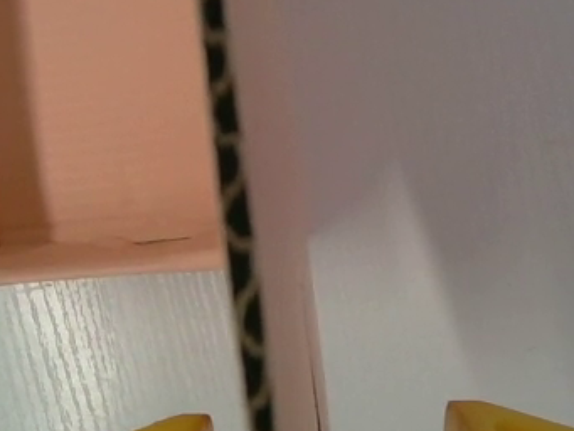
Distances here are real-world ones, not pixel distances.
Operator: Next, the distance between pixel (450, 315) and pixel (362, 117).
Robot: Approx. 6.7 cm.
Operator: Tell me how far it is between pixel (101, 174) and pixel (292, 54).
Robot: Approx. 7.2 cm.
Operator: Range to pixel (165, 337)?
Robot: Approx. 21.6 cm.
